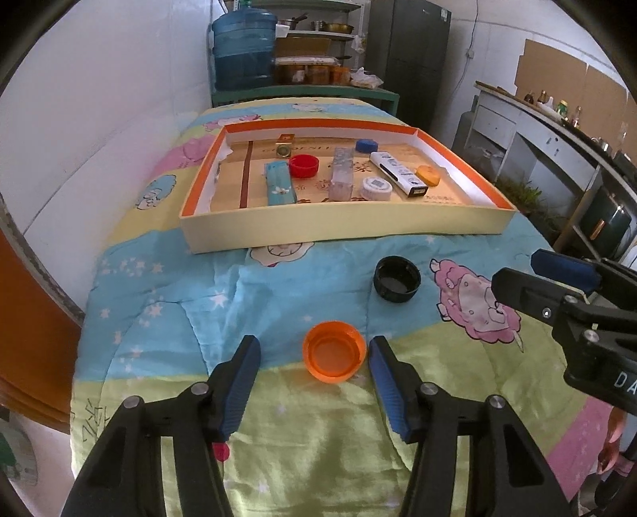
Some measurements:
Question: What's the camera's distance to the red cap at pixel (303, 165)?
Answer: approx. 23.4 centimetres

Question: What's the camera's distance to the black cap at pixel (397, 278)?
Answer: approx. 15.3 centimetres

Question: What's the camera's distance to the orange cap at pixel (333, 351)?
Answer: approx. 12.0 centimetres

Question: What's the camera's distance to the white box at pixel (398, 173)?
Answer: approx. 22.8 centimetres

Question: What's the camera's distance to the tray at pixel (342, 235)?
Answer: approx. 17.1 centimetres

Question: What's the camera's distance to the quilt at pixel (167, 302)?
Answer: approx. 13.4 centimetres

